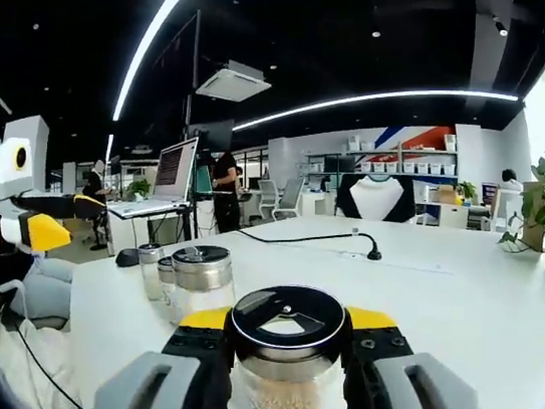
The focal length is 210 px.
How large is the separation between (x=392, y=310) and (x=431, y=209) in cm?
449.2

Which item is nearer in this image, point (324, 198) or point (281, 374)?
point (281, 374)

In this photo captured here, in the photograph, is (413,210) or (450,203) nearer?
(413,210)

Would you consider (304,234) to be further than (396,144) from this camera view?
No

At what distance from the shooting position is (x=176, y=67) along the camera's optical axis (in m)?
0.604

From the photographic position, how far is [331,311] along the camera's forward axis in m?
0.088

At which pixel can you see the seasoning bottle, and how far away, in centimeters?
[286, 374], 6.7 centimeters

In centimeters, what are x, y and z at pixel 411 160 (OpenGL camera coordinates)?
(316.6, 106.6, -405.4)

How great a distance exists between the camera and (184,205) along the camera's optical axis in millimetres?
690

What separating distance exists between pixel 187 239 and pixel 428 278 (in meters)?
0.897

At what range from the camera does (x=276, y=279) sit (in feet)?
1.254

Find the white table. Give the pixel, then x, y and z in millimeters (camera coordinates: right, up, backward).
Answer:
(451, 305), at (274, -155, -210)

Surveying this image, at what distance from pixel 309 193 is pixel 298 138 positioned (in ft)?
9.721

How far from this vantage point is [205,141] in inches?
76.86

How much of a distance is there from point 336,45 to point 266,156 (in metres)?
3.998

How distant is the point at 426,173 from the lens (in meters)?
3.667

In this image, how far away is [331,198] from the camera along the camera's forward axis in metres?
4.171

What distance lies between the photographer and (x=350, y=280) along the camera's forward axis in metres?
0.358

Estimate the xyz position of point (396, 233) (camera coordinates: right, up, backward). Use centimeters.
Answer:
(47.5, -10.8, -70.4)
